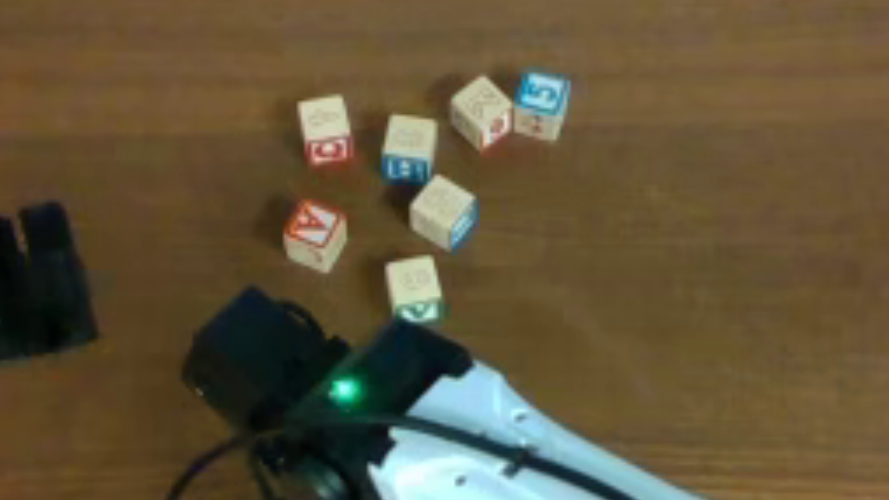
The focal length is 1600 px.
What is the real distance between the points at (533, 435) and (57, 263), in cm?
25.5
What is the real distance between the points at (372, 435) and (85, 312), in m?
0.178
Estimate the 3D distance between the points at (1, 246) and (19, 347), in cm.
4.5
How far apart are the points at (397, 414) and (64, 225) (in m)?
0.205
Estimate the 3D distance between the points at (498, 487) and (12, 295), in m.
0.255
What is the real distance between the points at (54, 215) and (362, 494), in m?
0.207
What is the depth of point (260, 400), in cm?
71.4
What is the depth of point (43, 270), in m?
0.722
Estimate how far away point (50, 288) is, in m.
0.722
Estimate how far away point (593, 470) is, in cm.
57.3
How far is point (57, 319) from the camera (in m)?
0.723
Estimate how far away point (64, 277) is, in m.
0.721
